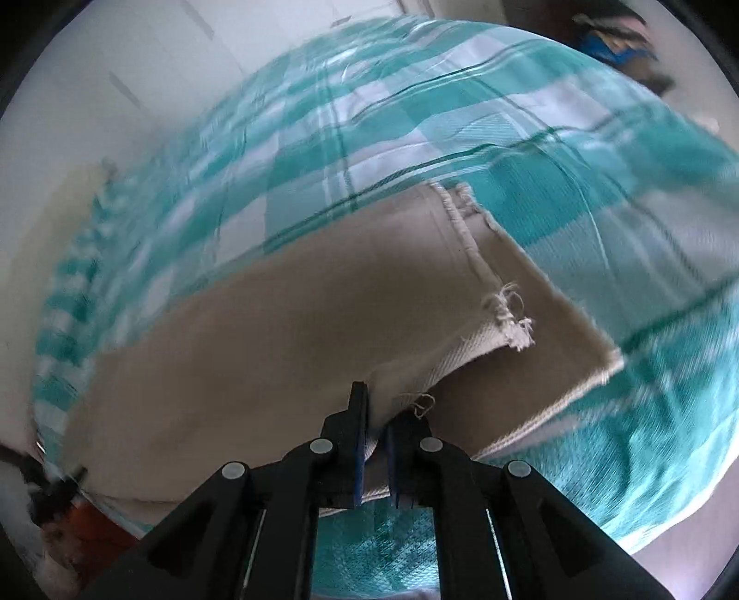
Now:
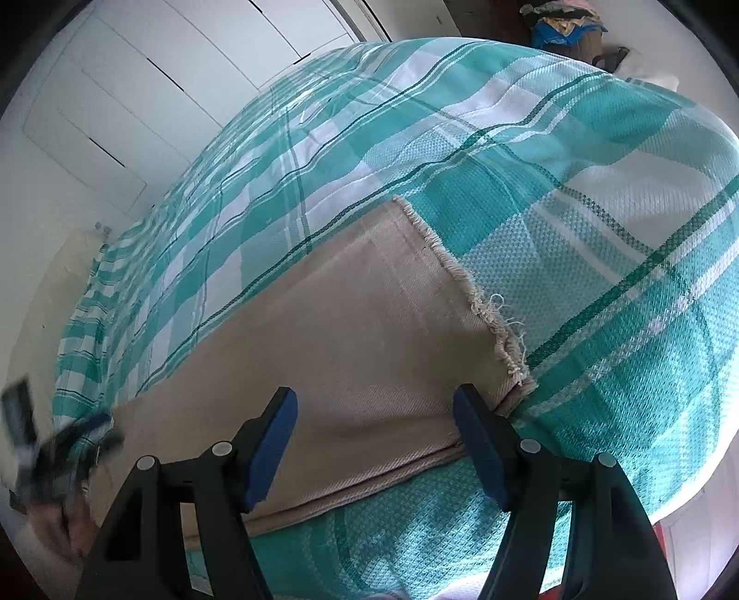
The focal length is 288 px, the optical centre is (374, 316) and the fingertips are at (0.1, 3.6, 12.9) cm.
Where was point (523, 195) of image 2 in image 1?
[595, 198]
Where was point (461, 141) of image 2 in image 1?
[528, 132]
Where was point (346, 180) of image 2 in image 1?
[399, 143]
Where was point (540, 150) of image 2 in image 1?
[608, 162]
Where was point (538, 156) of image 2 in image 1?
[607, 167]
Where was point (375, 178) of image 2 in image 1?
[433, 147]
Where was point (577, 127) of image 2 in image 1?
[643, 150]
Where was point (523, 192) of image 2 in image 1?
[595, 194]
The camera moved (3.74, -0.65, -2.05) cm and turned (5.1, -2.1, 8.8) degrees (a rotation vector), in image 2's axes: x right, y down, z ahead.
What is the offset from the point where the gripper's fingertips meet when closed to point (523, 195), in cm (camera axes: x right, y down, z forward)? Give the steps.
In image 1: (595, 198)
Lens distortion: too large to triangulate
Depth ≈ 15.0 cm
Right of the camera ≈ 9.3 cm
Down from the camera ≈ -7.5 cm
Offset = (right, down, depth) - fingertips = (9.3, -7.5, 15.0) - (0.1, 3.6, 12.9) = (9.2, -11.1, 2.1) cm
Between the fingers? no
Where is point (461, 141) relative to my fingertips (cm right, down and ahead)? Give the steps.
In image 1: (528, 132)
Lens distortion: too large to triangulate
Depth ≈ 20.6 cm
Right of the camera ≈ 7.5 cm
Down from the camera ≈ -15.1 cm
Offset = (right, down, depth) - fingertips = (7.5, -15.1, 20.6) - (0.1, 3.6, 12.9) = (7.4, -18.7, 7.7) cm
Between the fingers? no
